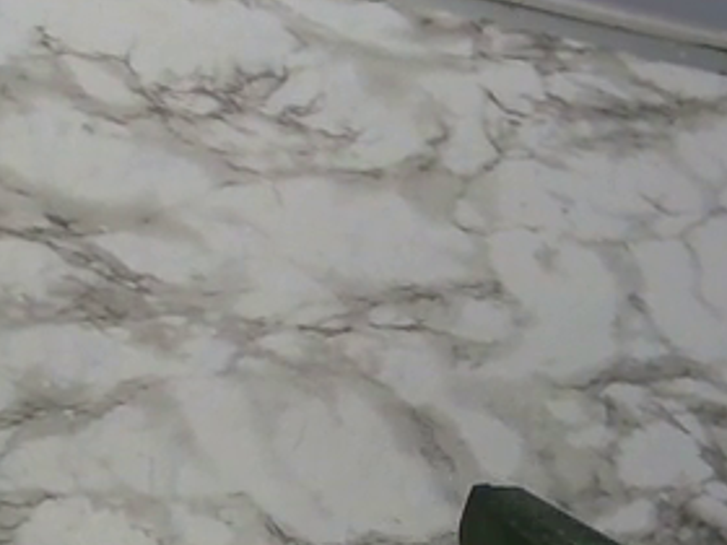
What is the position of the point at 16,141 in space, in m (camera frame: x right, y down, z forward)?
(-0.192, -0.073, 0.555)

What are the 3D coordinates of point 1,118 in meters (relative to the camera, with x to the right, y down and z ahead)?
(-0.202, -0.087, 0.558)

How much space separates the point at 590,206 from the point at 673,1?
0.17 metres

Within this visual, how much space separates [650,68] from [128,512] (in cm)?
44.7

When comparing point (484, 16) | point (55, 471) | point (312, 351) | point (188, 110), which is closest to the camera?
point (55, 471)

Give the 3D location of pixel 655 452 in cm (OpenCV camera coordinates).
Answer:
(16.3, 10.3, 60.0)

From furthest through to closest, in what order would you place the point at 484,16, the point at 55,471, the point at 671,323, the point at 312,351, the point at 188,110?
the point at 484,16 → the point at 671,323 → the point at 188,110 → the point at 312,351 → the point at 55,471

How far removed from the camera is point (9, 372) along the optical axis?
1.648ft

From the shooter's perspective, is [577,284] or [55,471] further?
[577,284]

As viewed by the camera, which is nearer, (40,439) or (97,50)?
(40,439)

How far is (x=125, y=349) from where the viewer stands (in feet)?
1.73

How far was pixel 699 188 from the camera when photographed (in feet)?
2.25

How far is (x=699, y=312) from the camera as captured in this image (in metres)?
0.65

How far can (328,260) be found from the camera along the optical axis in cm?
58.4

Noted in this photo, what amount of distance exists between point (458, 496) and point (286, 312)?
13.6cm

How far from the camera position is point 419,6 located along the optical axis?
0.68 meters

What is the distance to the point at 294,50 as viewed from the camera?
24.98 inches

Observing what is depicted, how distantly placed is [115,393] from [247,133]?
0.578 feet

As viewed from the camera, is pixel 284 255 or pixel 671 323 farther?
pixel 671 323

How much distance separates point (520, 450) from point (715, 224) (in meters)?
0.21

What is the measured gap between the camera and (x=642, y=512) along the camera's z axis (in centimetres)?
58.2

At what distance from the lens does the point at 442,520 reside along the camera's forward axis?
1.784 ft

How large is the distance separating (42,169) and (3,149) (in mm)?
24
